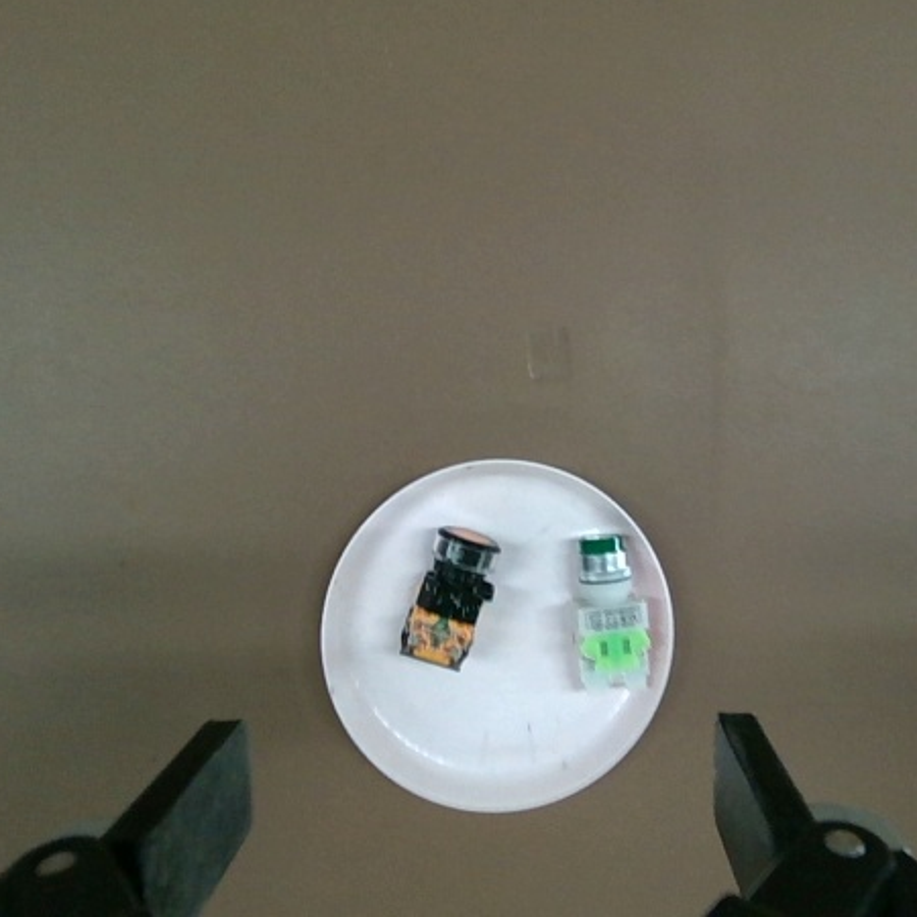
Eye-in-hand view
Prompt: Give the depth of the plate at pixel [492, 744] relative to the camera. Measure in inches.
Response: roughly 16.8 inches

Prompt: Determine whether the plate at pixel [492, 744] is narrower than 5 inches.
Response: no

